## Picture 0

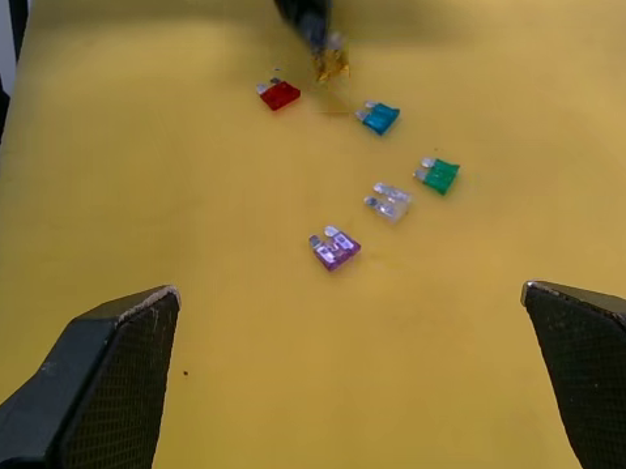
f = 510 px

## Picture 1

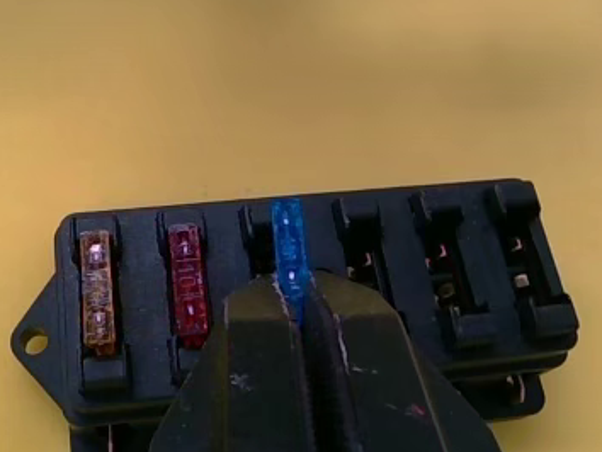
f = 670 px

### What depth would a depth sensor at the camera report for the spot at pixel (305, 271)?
9.8 cm.

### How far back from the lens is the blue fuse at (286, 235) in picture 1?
10.0 cm.

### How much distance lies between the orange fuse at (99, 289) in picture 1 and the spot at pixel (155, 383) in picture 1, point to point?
1.8 cm.

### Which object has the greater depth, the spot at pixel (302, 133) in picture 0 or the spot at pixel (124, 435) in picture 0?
The spot at pixel (302, 133) in picture 0.

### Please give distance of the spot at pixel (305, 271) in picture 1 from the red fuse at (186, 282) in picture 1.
2.5 cm.

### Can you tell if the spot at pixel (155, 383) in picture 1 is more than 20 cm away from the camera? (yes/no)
No.

